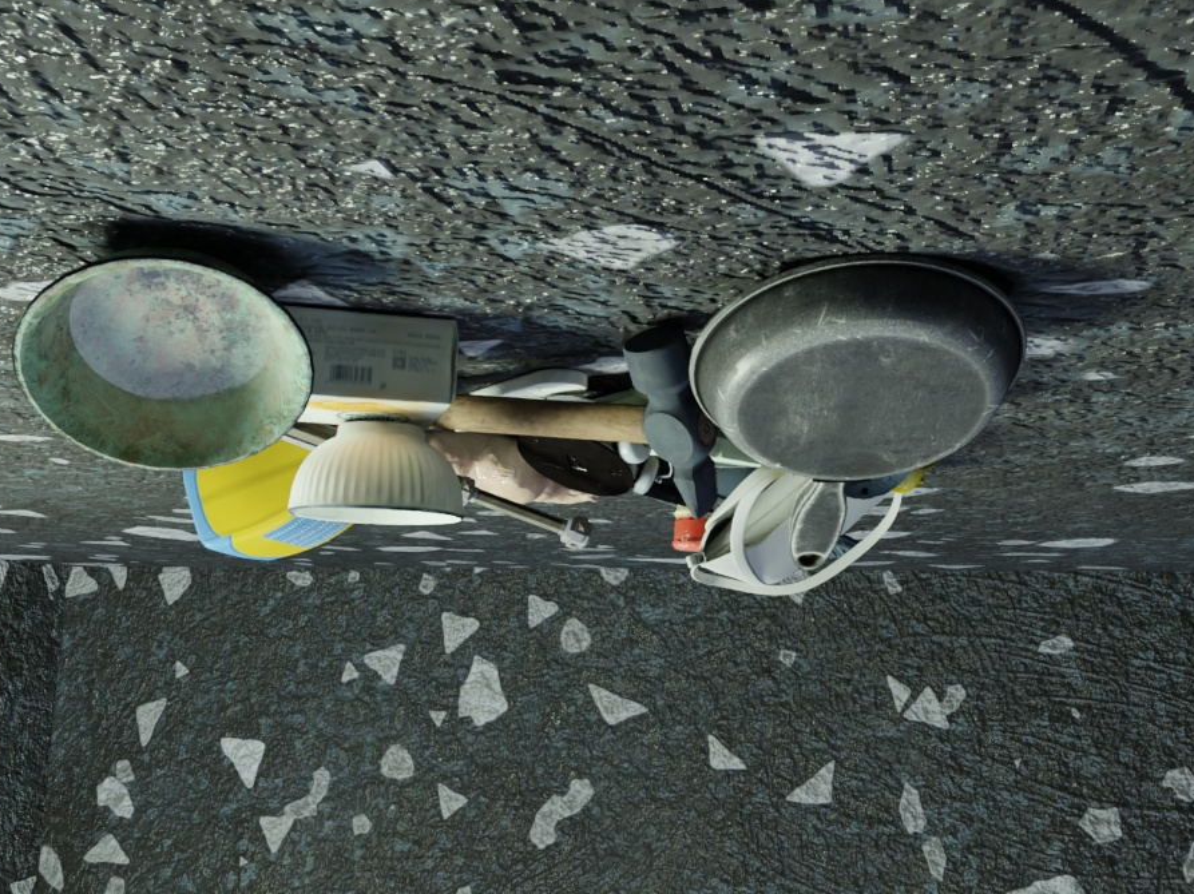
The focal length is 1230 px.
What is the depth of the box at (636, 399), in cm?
104.2
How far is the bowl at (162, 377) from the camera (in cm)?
67.9
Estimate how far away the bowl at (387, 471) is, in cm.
83.2
